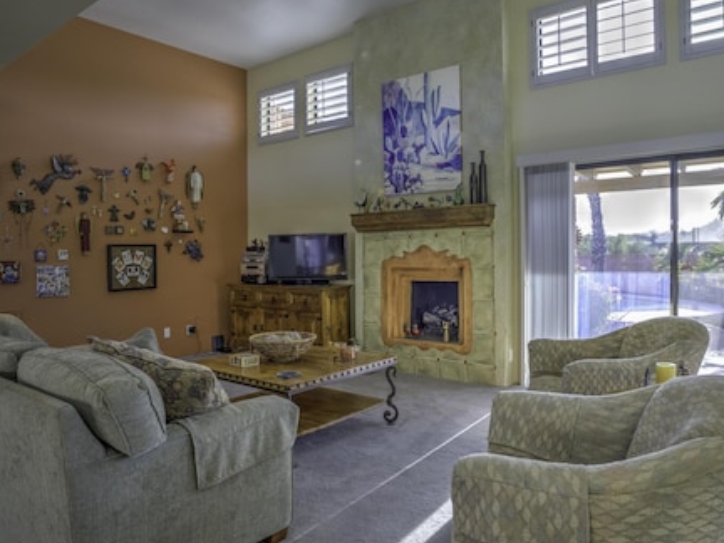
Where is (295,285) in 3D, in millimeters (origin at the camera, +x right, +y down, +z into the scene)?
(-799, 173, 6250)

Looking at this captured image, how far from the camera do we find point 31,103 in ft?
17.4

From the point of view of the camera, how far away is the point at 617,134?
14.6 ft

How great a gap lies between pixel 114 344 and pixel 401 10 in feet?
15.9

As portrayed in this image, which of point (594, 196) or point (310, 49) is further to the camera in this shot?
point (310, 49)

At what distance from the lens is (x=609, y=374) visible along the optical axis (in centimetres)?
264

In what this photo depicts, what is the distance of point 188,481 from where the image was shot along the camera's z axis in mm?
1872

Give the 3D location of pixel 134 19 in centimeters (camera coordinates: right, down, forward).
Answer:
(-251, -280, 572)

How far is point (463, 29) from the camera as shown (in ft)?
16.8

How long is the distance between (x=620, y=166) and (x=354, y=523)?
3.81m

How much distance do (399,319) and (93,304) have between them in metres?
3.40

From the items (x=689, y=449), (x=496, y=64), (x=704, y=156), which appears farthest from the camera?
(x=496, y=64)

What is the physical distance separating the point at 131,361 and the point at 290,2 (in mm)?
4627

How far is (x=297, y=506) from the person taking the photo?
2.57m

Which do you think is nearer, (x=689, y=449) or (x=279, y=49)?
(x=689, y=449)

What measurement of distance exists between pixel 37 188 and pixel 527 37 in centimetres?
514

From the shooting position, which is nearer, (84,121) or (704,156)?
(704,156)

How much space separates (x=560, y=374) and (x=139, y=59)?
5.85 meters

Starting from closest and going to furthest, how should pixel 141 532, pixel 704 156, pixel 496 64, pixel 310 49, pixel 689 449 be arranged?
pixel 689 449
pixel 141 532
pixel 704 156
pixel 496 64
pixel 310 49

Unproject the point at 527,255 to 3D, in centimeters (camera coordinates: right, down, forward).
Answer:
(160, -15, 495)

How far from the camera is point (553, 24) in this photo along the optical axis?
15.7 ft

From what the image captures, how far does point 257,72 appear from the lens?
7.29 m

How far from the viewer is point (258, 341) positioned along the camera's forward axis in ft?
12.2
